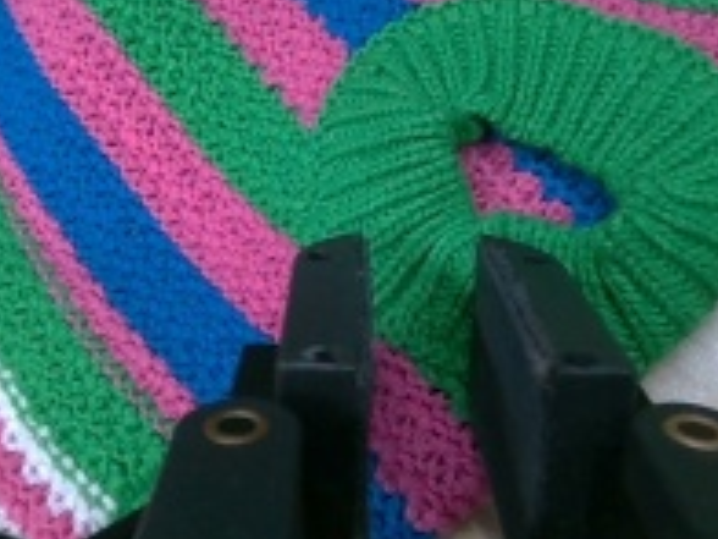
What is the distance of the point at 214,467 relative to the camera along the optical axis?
0.062 metres

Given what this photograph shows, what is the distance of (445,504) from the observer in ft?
0.293

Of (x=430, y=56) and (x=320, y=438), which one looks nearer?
(x=320, y=438)

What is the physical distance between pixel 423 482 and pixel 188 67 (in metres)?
0.075

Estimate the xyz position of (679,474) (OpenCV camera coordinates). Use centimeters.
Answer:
(2.4, 1.6, 6.2)

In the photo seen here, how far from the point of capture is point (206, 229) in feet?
0.363

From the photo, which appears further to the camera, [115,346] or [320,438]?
[115,346]

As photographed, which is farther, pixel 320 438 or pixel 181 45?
pixel 181 45

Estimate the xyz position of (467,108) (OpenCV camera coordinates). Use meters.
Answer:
(0.014, -0.021, 0.105)

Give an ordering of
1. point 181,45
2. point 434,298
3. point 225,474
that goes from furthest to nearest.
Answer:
point 181,45, point 434,298, point 225,474

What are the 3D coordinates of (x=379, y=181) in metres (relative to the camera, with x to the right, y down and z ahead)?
(0.002, -0.011, 0.101)

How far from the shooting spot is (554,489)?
7.2 cm

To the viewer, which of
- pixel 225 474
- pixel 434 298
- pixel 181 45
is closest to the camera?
pixel 225 474

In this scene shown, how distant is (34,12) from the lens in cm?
14.4

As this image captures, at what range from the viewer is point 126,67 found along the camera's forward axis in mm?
127

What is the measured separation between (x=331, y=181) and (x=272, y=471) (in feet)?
0.167

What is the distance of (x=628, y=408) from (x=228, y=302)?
0.171ft

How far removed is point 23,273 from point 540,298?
0.075 m

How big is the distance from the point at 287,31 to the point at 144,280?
4.7 cm

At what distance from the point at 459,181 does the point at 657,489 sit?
4.9 centimetres

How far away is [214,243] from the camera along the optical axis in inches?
4.27

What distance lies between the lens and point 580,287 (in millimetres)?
90

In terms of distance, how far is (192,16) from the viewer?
0.129 metres
